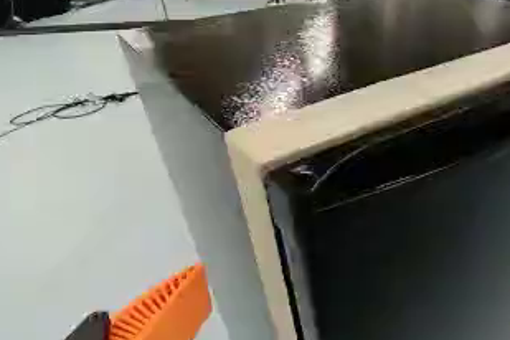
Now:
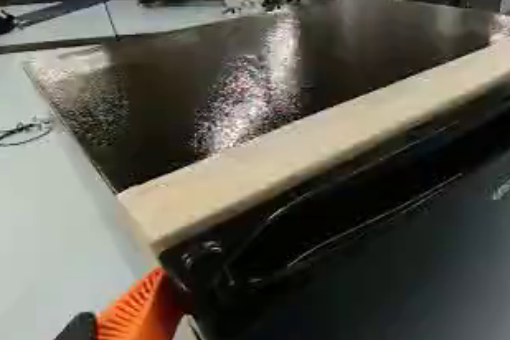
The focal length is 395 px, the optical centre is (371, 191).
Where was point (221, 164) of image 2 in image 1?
[302, 116]
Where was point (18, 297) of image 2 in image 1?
[71, 256]
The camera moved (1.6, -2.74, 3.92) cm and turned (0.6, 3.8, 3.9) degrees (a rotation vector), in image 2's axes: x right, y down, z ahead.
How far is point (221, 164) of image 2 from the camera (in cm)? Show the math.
Same point in image 1: (302, 116)
Lens distortion: small
Corrected for the turn = (302, 116) rotated by (-0.6, -3.8, -3.9) degrees = (270, 125)
Parallax in x = 270 - 221 = 49 px
Pixels from centre = 270 - 371 = -101 px
Depth = (focal length · move right - pixels from centre · move ahead) / parallax = (395 · 1.6 - (-101) · 3.92) / 49 = (632 - (-395.92)) / 49 = 1027.92 / 49 = 21.0 cm
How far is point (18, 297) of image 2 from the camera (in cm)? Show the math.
Same point in image 1: (71, 256)
Lens distortion: too large to triangulate
Depth by eye ≈ 115.2 cm
